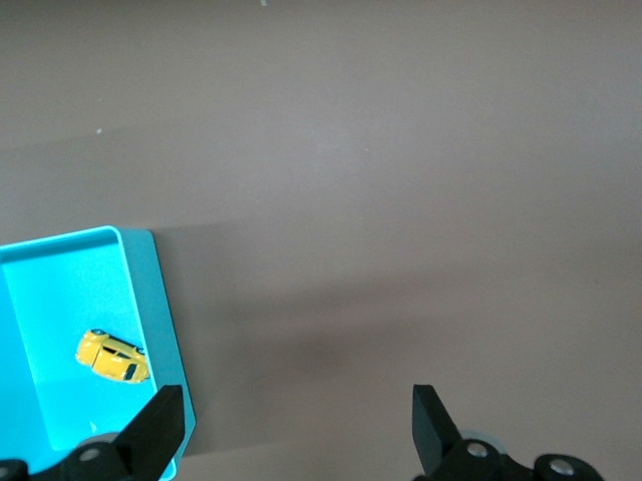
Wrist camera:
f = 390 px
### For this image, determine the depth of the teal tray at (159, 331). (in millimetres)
505

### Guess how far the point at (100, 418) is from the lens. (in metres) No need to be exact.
0.58

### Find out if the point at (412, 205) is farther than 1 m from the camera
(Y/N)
N.

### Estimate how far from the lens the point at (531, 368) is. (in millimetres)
563

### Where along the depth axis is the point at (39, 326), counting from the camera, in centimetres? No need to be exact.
56

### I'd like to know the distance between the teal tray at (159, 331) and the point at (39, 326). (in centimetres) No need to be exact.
21

